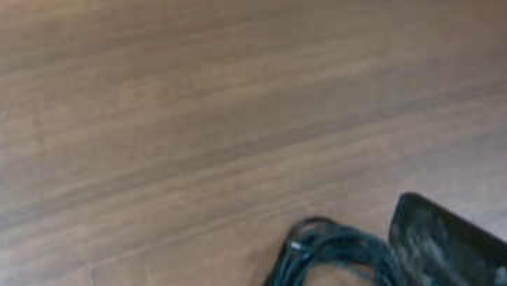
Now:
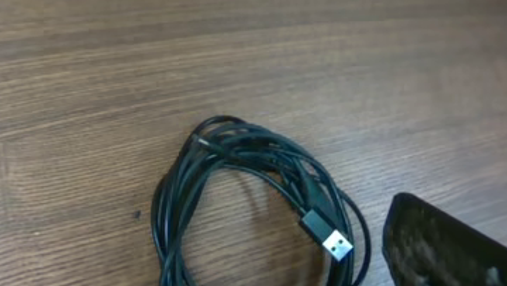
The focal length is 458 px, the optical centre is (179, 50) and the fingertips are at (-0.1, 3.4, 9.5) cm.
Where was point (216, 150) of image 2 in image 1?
[307, 250]
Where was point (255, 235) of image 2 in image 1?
out of view
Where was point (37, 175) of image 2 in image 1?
[168, 281]
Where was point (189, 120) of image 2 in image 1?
[285, 223]
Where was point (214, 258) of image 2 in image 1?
out of view
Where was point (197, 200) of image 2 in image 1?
out of view
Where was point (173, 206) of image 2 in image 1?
out of view
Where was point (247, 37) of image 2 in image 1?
[327, 141]
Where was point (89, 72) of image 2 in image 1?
[198, 191]
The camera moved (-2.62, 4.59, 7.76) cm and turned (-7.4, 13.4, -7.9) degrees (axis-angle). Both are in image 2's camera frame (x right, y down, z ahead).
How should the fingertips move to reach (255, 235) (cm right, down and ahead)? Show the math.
In image 1: out of view, so can't triangulate
Depth by eye ≈ 27.5 cm
Right of the camera = (x - centre x) × depth / focal length = (255 - 179) × 27.5 / 458 = 4.6 cm
Down from the camera = (y - centre y) × depth / focal length = (235 - 50) × 27.5 / 458 = 11.1 cm
Offset = (right, down, depth) - fingertips = (4.6, 11.1, 27.5) - (-0.1, 3.4, 9.5) = (4.7, 7.7, 18.0) cm
Would the fingertips close on that exact spot? no
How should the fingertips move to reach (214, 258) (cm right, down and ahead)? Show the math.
In image 1: out of view, so can't triangulate
Depth by eye ≈ 26.2 cm
Right of the camera = (x - centre x) × depth / focal length = (214 - 179) × 26.2 / 458 = 2.0 cm
Down from the camera = (y - centre y) × depth / focal length = (258 - 50) × 26.2 / 458 = 11.9 cm
Offset = (right, down, depth) - fingertips = (2.0, 11.9, 26.2) - (-0.1, 3.4, 9.5) = (2.1, 8.5, 16.7) cm
Would the fingertips close on that exact spot? no
